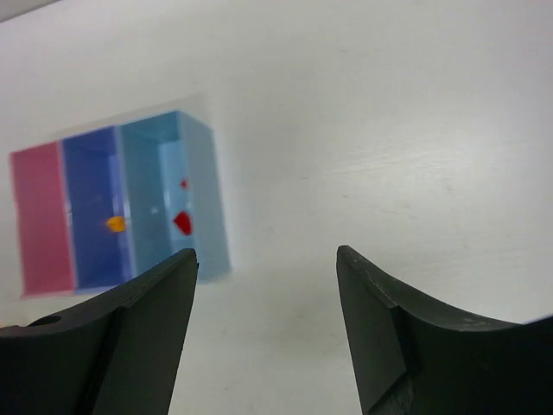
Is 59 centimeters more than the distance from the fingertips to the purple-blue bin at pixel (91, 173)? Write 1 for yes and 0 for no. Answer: 1
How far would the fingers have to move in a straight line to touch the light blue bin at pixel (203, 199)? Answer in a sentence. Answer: The separation between the fingertips and the light blue bin at pixel (203, 199) measures 22 centimeters.
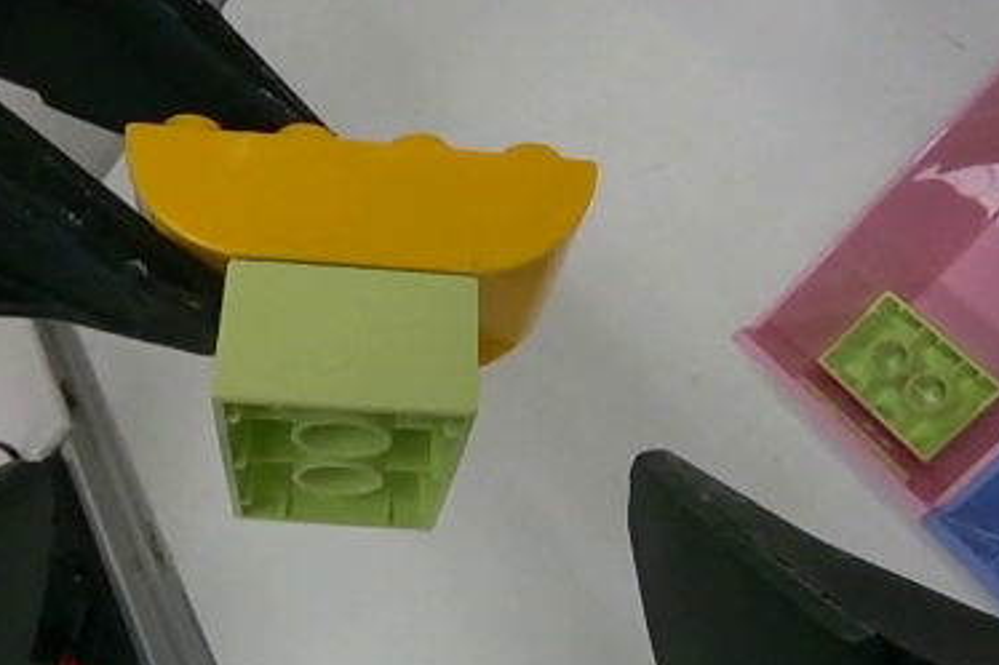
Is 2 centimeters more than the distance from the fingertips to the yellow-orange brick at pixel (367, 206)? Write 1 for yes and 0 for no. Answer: 0
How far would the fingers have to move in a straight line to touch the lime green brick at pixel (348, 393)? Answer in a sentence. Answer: The separation between the fingertips and the lime green brick at pixel (348, 393) measures 3 centimeters.
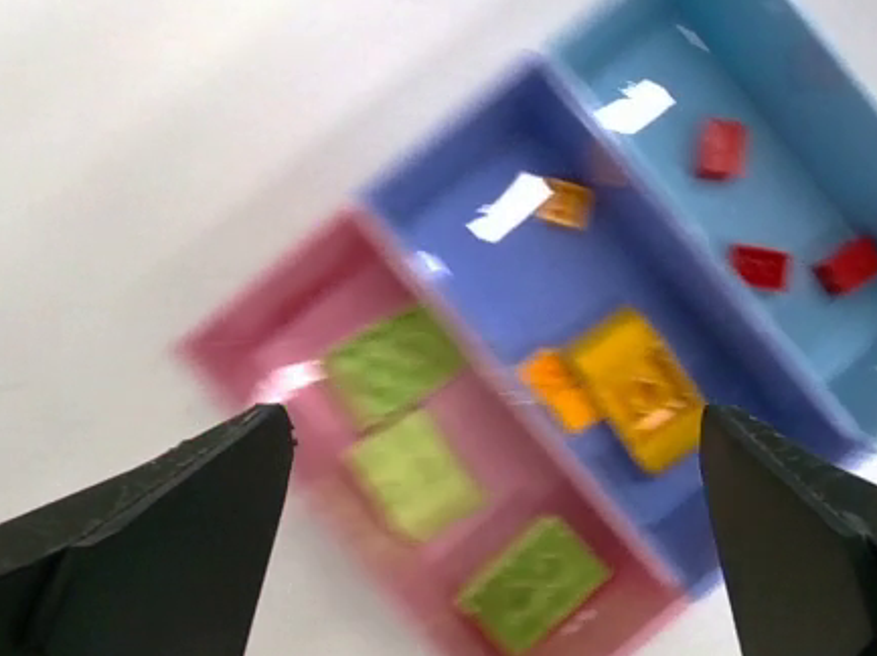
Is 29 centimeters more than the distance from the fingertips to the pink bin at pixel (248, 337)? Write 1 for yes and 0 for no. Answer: 1
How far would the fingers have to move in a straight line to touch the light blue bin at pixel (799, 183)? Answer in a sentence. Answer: The separation between the fingertips and the light blue bin at pixel (799, 183) measures 22 centimeters.
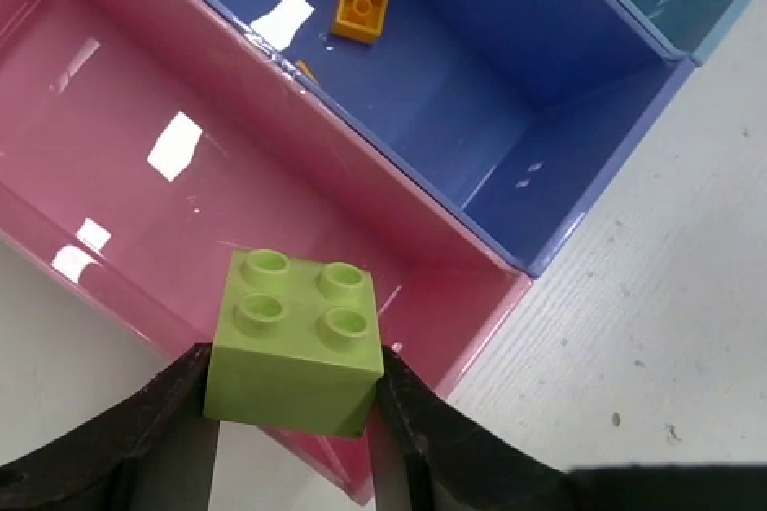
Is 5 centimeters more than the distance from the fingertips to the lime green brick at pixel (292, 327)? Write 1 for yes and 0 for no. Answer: 1
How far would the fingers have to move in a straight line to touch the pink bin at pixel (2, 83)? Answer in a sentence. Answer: The separation between the fingertips and the pink bin at pixel (2, 83) measures 14 centimeters.
